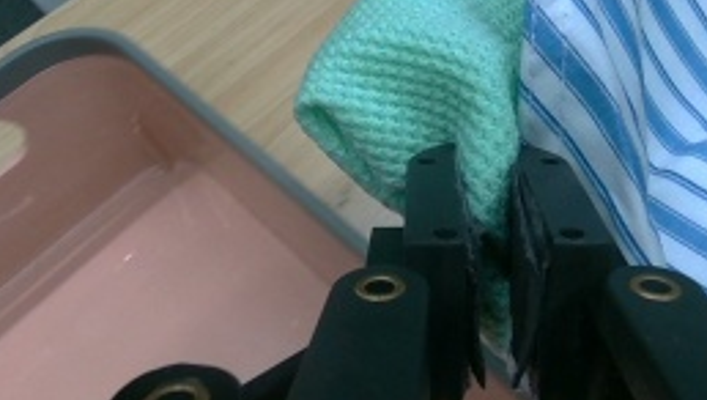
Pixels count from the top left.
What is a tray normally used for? Holding or carrying things
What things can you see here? A green textured cloth, a blue and white striped cloth, a pink tray with a grey rim, a wooden surface and a black gripper.
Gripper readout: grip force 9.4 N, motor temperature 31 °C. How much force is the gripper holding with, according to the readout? The gripper is holding with a force of 9.4 N.
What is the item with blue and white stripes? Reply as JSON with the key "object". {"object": "cloth"}
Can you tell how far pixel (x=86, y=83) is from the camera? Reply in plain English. Roughly 27.4 centimeters.
